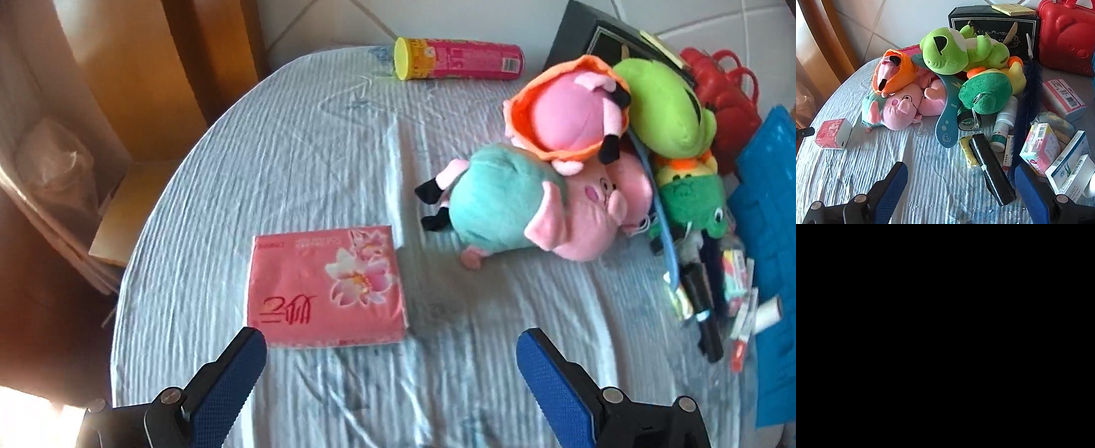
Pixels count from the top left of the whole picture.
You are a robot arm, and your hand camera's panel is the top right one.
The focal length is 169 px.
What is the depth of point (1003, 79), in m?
0.313
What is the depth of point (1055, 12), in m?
0.343
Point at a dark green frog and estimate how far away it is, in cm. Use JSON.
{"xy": [984, 92], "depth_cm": 30.5}
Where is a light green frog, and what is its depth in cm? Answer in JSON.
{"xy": [960, 50], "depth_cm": 31.5}
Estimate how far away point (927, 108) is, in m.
0.411
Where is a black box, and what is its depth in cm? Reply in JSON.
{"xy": [993, 26], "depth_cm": 44.3}
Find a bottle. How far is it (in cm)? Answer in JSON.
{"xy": [1003, 121], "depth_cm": 36.0}
